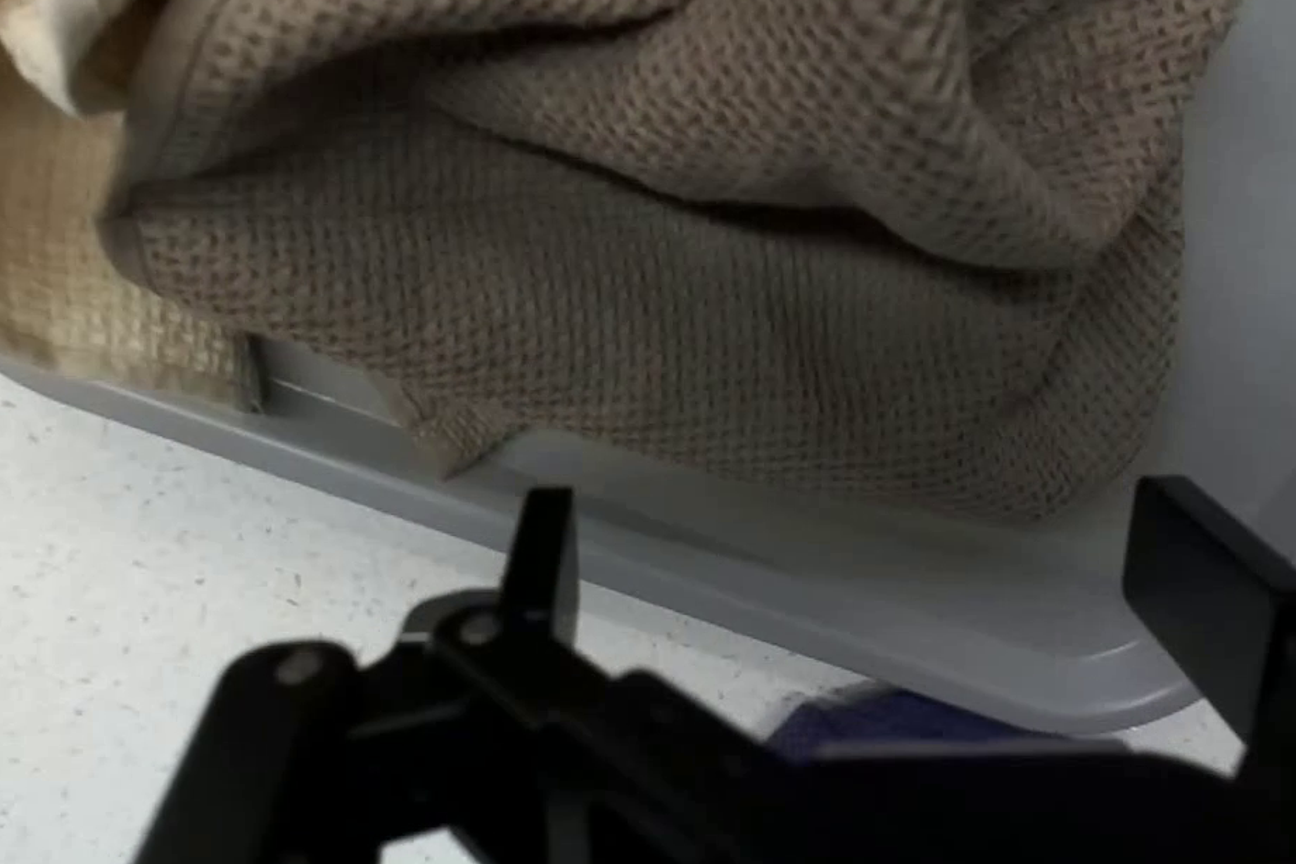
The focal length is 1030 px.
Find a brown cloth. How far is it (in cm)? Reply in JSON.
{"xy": [702, 180], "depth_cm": 19.9}
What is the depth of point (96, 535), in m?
0.312
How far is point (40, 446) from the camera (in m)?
0.298
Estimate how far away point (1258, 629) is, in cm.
12.1
